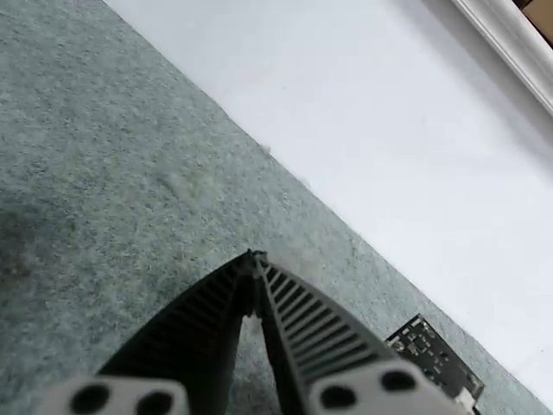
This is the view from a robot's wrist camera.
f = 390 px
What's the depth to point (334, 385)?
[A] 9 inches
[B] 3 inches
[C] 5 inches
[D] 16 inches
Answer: B
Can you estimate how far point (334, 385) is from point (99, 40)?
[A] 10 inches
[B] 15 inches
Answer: B
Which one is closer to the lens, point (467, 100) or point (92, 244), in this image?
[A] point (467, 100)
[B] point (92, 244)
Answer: B
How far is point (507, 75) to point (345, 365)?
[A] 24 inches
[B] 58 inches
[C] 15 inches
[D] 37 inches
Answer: C
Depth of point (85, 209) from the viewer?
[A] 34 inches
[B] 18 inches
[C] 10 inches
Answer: C
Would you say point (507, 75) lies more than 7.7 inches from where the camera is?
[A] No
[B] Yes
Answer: B
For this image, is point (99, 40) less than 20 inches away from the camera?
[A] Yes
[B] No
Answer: A
